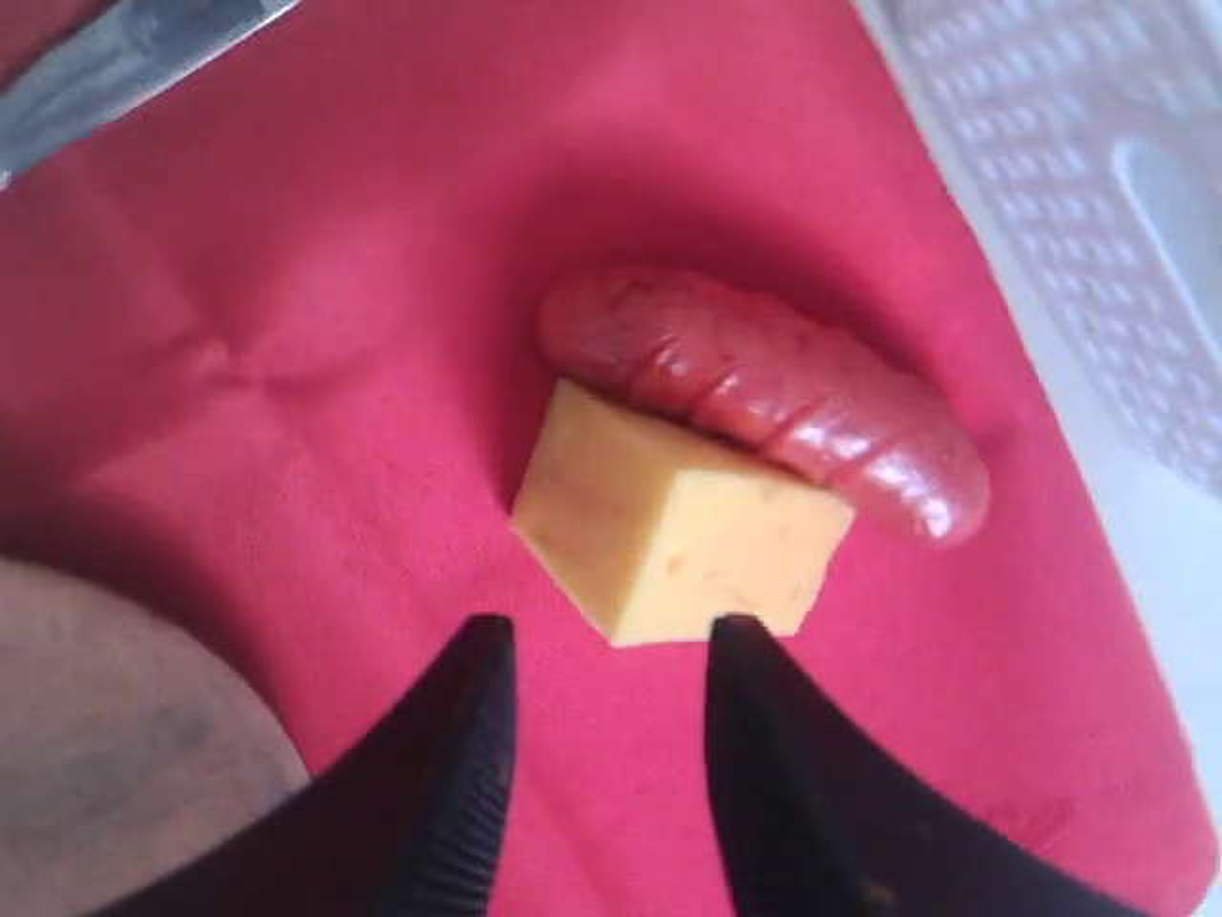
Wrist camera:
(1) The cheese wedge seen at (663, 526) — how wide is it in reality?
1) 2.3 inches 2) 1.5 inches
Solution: 2
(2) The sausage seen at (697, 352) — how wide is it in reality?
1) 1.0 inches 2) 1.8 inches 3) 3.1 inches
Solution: 1
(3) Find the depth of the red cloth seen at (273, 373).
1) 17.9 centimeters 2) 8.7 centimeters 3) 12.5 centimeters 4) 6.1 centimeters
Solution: 1
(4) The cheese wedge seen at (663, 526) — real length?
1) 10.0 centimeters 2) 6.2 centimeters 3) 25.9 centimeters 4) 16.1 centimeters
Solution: 2
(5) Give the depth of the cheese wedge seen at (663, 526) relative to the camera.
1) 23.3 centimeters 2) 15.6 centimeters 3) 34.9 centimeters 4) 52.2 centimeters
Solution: 2
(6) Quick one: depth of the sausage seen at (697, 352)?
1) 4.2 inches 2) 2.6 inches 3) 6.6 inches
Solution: 3
